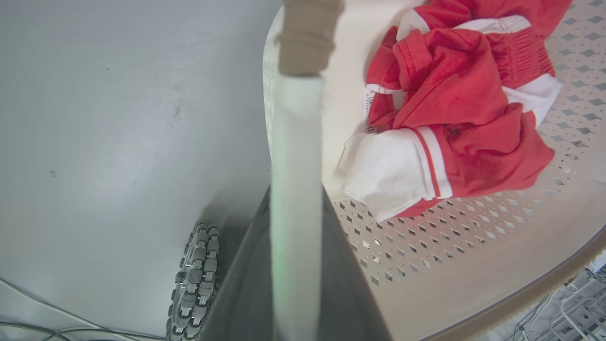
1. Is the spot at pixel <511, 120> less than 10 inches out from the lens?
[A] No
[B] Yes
[B]
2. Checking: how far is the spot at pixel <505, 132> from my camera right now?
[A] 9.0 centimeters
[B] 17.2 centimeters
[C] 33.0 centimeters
[B]
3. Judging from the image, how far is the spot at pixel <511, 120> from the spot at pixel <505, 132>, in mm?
10 millimeters
